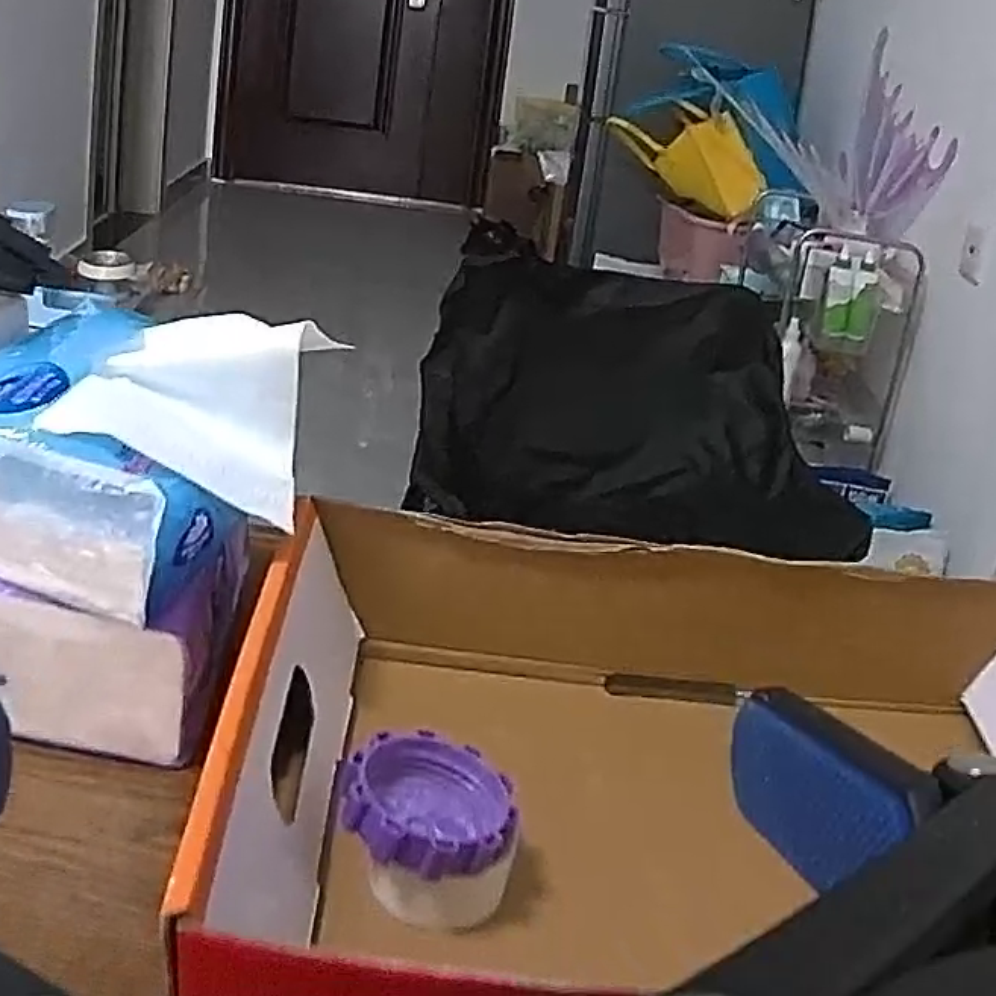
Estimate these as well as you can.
If this photo were mirrored top-to-bottom, would the tissue pack appear on the right or left of the purple-capped jar? Left
If the image were mirrored left-to-right, which side would the tissue pack be on relative to the purple-capped jar, right or left? Right
If y coordinates were measured upward from the bottom edge of the photo, which of the tissue pack or the purple-capped jar would have the smaller y? The purple-capped jar
